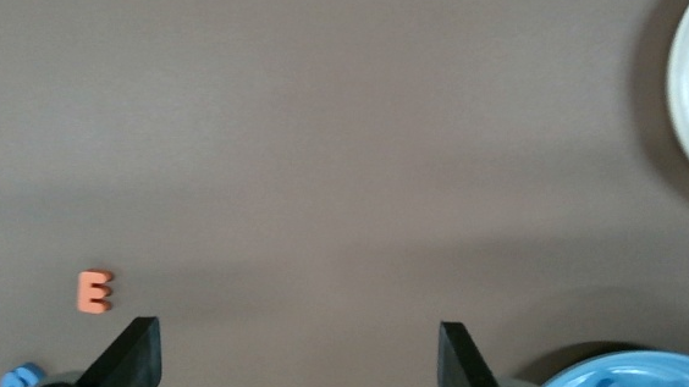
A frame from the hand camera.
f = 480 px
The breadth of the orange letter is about 1 inch.
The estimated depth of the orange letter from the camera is 14 inches.
